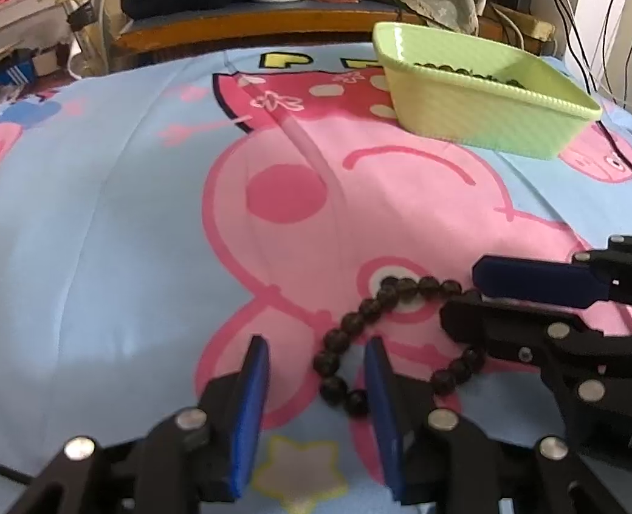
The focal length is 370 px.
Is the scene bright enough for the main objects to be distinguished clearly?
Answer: Yes, the scene is lit well enough for the main objects to be distinguished clearly.
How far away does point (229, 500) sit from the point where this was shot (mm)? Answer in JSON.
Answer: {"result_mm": 64}
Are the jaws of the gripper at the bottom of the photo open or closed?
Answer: Open
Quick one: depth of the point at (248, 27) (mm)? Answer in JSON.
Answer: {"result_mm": 398}
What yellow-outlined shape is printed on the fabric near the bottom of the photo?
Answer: A star
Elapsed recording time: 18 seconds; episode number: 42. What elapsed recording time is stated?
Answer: The stated elapsed recording time is 18 seconds.
